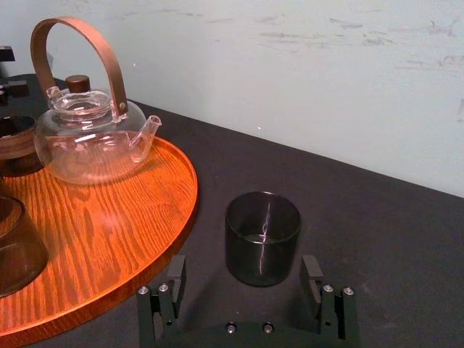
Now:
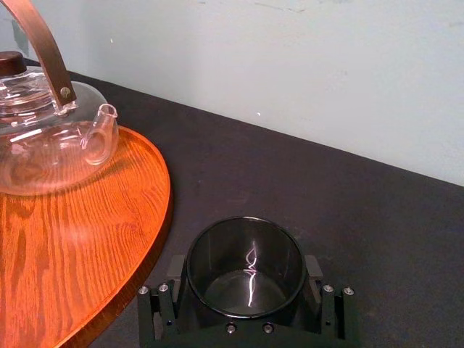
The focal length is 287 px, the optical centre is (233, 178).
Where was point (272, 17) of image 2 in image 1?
[272, 54]
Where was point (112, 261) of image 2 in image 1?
[159, 229]
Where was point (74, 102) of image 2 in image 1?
[125, 114]
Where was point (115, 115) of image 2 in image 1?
[160, 123]
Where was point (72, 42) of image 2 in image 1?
[96, 64]
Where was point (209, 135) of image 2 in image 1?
[219, 144]
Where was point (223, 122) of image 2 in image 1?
[230, 133]
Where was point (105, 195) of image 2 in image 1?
[144, 185]
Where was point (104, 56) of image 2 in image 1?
[126, 77]
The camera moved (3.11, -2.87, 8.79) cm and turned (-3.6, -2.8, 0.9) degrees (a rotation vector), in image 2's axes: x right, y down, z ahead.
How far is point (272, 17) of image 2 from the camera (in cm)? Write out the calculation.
Same point in image 1: (272, 54)
Lens distortion: small
Corrected for the turn = (272, 54) rotated by (3.6, 2.8, -0.9) degrees = (286, 30)
Disparity in x = 286 - 272 = 14 px
Pixels from centre = 286 - 233 = 53 px
Depth = (focal length * move right - pixels from centre * move ahead) / disparity = (287 * 3.11 - 53 * 8.79) / 14 = (892.57 - 465.87) / 14 = 426.7 / 14 = 30.5 cm
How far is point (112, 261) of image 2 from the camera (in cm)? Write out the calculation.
Same point in image 1: (159, 229)
Lens distortion: small
Corrected for the turn = (159, 229) rotated by (3.6, 2.8, -0.9) degrees = (175, 211)
Disparity in x = 175 - 112 = 63 px
Pixels from centre = 175 - 233 = -58 px
Depth = (focal length * move right - pixels from centre * move ahead) / disparity = (287 * 3.11 - (-58) * 8.79) / 63 = (892.57 - (-509.82)) / 63 = 1402.39 / 63 = 22.3 cm
